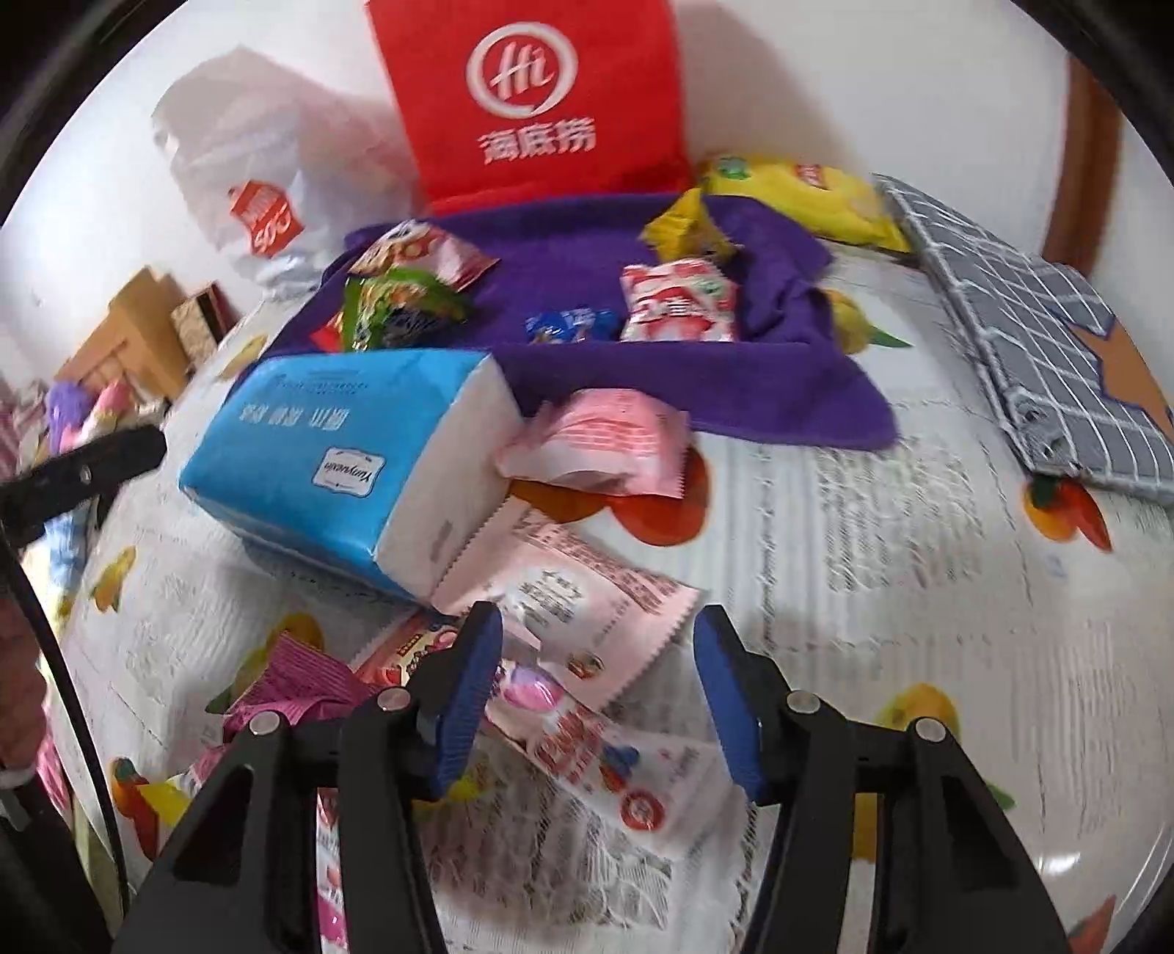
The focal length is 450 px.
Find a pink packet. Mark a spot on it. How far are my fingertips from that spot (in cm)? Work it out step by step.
Where the fingertips would meet: at (600, 623), depth ≈ 12.9 cm
Pink packet: at (621, 442), depth ≈ 16.5 cm
Ahead = object depth - fingertip depth = 16.5 - 12.9 = 3.6 cm
Right of the fingertips ≈ 0.8 cm
Down from the fingertips ≈ -5.7 cm
Straight-line distance = √(ahead² + right² + down²) = √(3.6² + 0.8² + (-5.7)²) = 6.8 cm
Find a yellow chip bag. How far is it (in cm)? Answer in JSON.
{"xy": [833, 203], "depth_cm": 27.4}
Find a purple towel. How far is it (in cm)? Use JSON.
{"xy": [784, 385], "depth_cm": 16.9}
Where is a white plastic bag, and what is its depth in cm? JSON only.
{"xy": [312, 173], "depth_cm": 25.8}
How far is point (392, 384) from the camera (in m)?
0.14
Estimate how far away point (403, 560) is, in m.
0.13
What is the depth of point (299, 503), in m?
0.12
